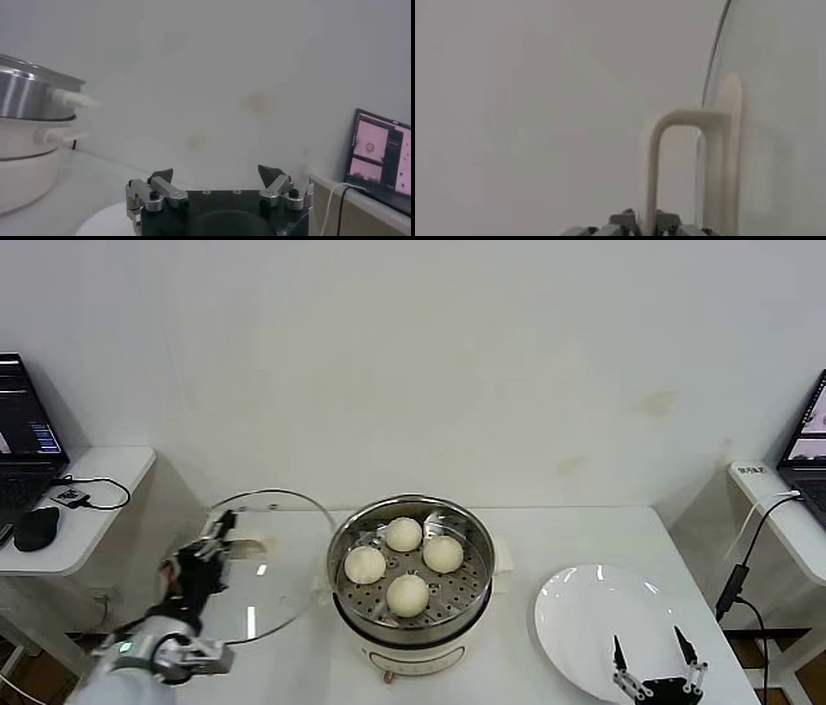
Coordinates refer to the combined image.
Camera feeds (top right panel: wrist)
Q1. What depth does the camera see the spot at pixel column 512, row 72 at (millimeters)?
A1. Maybe 592 millimeters.

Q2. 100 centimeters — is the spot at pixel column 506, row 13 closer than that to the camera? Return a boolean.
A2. true

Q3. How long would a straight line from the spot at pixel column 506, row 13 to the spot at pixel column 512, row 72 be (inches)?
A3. Best guess: 3.4 inches.

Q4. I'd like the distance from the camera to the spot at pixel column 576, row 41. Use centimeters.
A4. Roughly 58.3 centimeters.

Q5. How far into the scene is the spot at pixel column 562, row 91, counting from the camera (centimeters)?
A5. Roughly 58.6 centimeters from the viewpoint.

